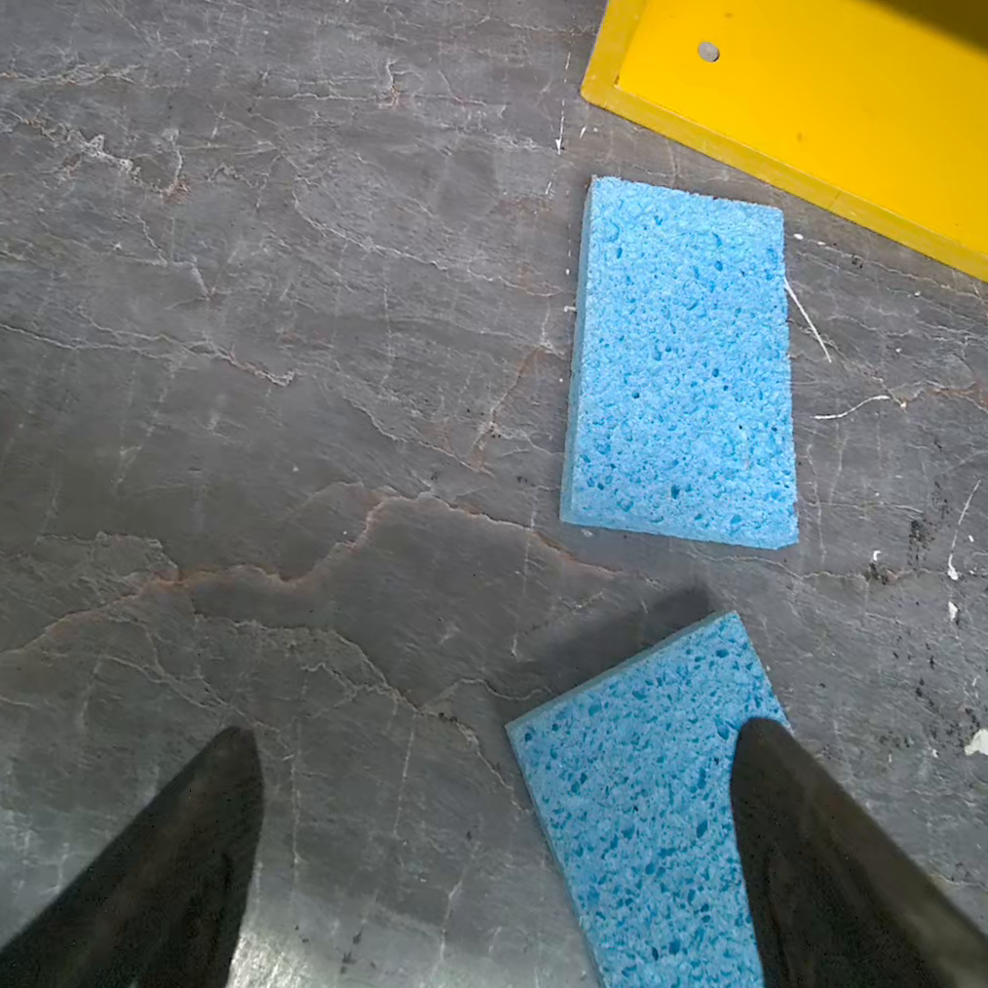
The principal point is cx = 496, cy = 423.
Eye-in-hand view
**Question:** Write the position of the light blue sponge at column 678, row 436 relative to the camera as x, y, z, in mm, using the axes x right, y down, z forward.
**Answer:** (61, 10, 218)

